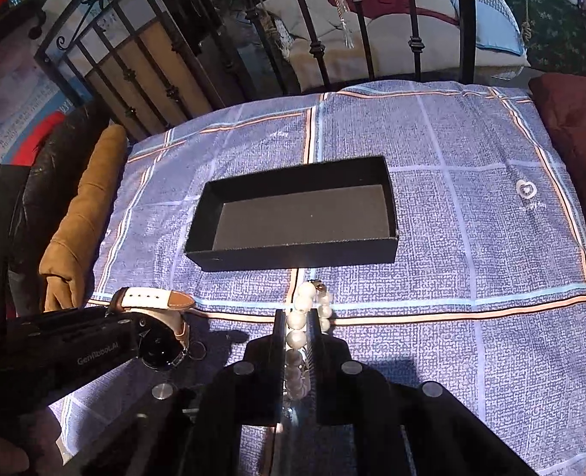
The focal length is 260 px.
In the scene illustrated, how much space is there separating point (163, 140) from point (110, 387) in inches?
17.84

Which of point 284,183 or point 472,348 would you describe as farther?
point 284,183

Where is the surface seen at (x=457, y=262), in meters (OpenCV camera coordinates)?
(0.146, 0.020, 0.201)

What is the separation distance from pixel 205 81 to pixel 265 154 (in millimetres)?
502

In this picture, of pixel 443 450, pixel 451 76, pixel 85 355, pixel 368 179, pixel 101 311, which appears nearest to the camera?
pixel 443 450

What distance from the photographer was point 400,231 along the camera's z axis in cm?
23.8

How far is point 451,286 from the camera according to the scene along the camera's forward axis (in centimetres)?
19.2

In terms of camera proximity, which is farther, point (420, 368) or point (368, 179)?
point (368, 179)

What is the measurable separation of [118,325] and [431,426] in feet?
0.43

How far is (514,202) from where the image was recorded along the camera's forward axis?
0.664 feet

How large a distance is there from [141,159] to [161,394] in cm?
54.3

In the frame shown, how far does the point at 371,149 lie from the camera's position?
0.984 feet

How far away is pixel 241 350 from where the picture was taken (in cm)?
21.9

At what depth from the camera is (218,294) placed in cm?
25.5

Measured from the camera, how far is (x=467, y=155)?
255 mm

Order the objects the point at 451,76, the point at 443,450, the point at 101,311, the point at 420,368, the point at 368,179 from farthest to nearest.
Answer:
the point at 451,76 > the point at 368,179 > the point at 420,368 > the point at 101,311 > the point at 443,450

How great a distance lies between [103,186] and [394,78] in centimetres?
105.3

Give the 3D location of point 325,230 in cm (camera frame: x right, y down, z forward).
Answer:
(3.2, -0.8, 26.2)

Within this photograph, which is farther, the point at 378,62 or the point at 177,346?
the point at 378,62

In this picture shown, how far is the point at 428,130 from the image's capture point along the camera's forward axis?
288 mm

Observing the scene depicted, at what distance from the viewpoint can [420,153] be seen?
10.83 inches

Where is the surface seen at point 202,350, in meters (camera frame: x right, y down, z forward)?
(-0.087, 0.107, 0.226)

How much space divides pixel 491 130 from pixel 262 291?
1.137 feet
